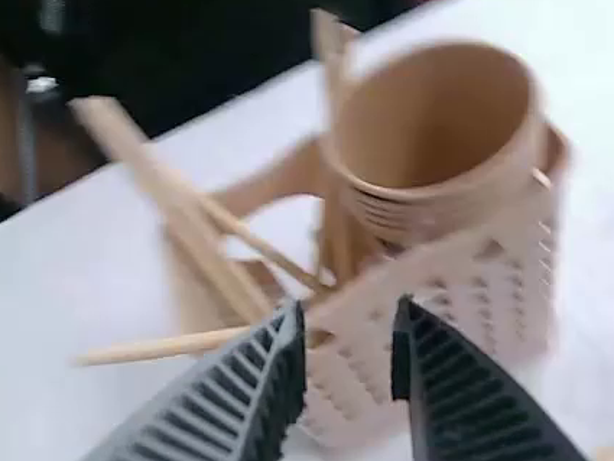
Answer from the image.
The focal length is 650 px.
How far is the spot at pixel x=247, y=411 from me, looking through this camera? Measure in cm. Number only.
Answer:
10.0
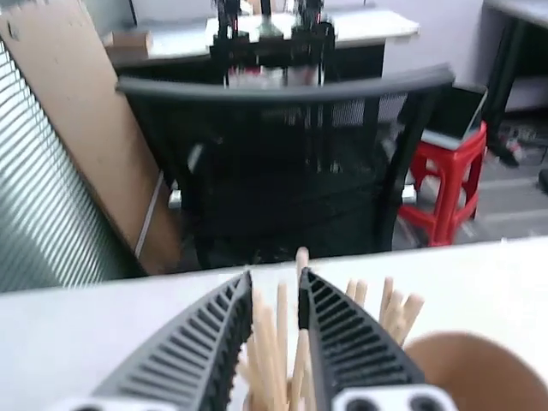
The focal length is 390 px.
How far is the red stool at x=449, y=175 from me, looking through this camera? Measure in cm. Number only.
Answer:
138.6
